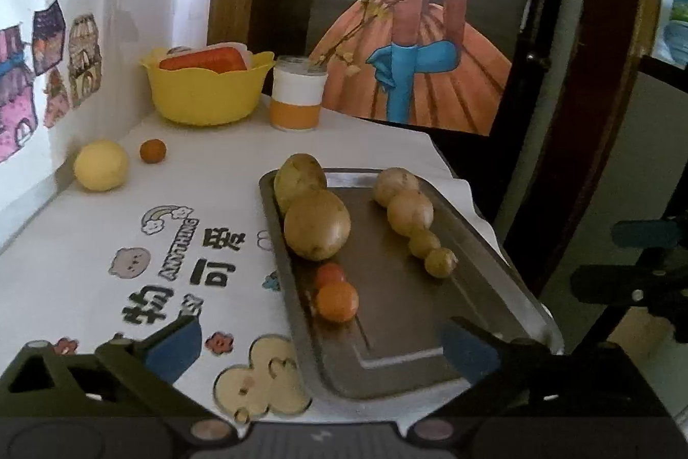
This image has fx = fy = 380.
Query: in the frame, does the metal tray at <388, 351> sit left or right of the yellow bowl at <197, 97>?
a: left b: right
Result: b
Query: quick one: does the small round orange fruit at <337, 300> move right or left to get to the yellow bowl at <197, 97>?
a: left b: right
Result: a
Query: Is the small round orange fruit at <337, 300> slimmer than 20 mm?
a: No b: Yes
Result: a
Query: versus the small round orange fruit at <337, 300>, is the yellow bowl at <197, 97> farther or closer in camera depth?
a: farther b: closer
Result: a
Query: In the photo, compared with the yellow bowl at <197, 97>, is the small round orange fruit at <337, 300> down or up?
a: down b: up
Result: a
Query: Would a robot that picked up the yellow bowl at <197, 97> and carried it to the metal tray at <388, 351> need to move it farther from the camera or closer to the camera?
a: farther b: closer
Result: b
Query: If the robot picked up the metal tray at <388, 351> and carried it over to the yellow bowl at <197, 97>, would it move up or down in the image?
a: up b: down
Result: a
